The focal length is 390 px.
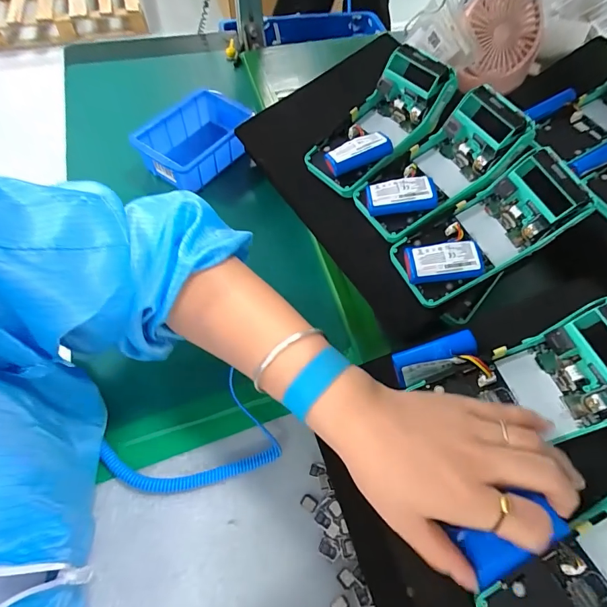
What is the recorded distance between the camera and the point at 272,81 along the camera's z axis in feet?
2.15

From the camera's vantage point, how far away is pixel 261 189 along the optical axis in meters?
0.52

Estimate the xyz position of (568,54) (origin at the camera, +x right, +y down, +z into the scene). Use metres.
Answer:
(0.395, -0.371, 0.579)

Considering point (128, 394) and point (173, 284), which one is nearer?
point (173, 284)

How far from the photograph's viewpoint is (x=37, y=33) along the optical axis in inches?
69.57

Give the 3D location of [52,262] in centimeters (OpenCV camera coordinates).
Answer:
(-14.3, -2.4, 22.1)

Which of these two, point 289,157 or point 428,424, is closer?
point 428,424

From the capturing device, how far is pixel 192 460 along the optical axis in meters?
0.36

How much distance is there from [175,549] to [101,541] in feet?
0.20

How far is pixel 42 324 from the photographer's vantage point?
0.22 m

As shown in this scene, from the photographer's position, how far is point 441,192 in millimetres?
410

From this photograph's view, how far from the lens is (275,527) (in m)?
0.34

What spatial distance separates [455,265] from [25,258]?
12.87 inches

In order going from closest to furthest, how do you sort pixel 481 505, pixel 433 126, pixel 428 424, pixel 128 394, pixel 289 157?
1. pixel 481 505
2. pixel 428 424
3. pixel 128 394
4. pixel 433 126
5. pixel 289 157

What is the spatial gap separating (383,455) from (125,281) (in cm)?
19.8

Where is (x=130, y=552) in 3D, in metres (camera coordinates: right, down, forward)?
(-0.143, 0.206, 0.321)

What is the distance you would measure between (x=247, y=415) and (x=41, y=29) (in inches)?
88.71

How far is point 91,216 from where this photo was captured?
253mm

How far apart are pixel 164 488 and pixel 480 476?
0.849ft

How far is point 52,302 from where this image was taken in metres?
0.22

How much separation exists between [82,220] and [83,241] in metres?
0.02

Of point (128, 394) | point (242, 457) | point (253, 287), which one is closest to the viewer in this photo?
point (253, 287)
